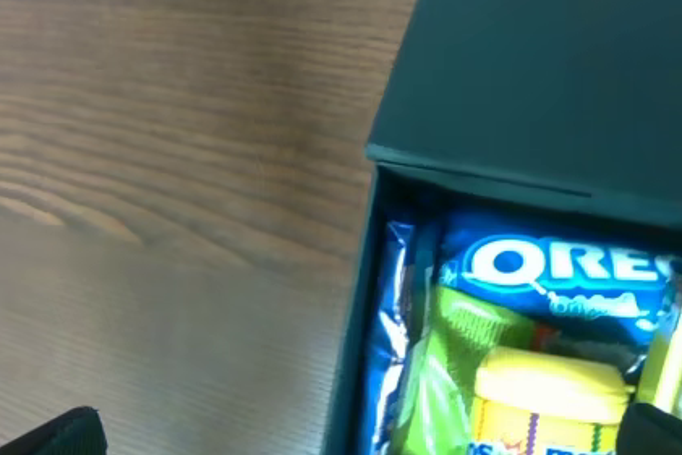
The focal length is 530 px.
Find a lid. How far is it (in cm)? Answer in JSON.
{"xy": [569, 387], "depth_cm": 18.5}
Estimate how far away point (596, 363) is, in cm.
19.8
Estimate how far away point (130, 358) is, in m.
0.327
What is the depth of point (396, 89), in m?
0.207
